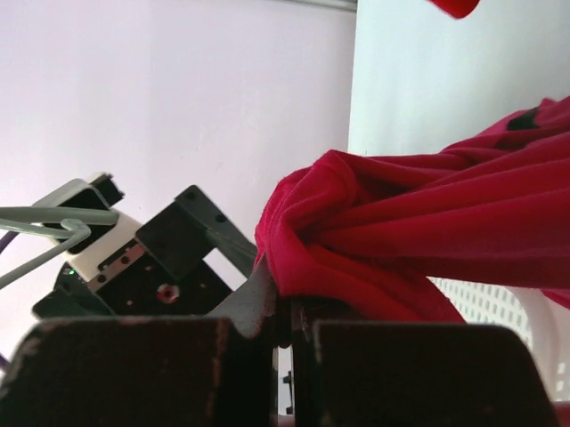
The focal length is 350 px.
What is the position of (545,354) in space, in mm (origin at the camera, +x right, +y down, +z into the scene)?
(206, 112, 276)

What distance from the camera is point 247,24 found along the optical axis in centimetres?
80.0

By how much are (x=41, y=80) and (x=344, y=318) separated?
2.924 ft

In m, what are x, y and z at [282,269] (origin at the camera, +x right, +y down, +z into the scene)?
(-0.002, 0.015, 0.097)

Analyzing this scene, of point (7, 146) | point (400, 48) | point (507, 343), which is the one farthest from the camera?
point (7, 146)

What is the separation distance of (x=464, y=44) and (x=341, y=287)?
16.57 inches

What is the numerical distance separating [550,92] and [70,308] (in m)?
0.41

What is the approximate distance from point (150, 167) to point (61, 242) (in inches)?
21.68

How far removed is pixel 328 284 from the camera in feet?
0.31

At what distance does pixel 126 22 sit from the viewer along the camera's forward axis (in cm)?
74.9

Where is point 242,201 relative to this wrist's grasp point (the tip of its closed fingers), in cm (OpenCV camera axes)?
(-10.6, -5.0, 66.3)

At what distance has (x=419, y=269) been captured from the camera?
128 mm

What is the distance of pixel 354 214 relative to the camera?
0.12m

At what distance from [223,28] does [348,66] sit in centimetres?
30.7

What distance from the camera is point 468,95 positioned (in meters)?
0.39

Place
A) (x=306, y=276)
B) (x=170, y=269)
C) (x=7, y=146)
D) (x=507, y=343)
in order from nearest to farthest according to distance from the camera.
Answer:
(x=507, y=343), (x=306, y=276), (x=170, y=269), (x=7, y=146)

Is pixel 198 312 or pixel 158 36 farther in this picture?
pixel 158 36

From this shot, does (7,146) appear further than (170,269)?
Yes

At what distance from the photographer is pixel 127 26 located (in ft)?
2.46

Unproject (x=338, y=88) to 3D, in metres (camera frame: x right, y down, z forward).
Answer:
(0.120, -0.307, 0.838)

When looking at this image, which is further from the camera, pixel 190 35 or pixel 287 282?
pixel 190 35

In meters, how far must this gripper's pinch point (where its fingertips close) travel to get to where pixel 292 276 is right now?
0.05

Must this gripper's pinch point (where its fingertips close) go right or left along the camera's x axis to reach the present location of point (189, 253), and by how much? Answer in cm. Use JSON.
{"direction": "left", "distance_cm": 7.7}

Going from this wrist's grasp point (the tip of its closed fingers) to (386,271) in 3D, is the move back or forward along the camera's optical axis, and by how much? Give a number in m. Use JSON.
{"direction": "back", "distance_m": 0.030}

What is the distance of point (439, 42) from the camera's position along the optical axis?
0.45 m

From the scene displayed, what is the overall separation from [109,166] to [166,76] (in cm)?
23.7

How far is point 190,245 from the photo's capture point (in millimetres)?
275
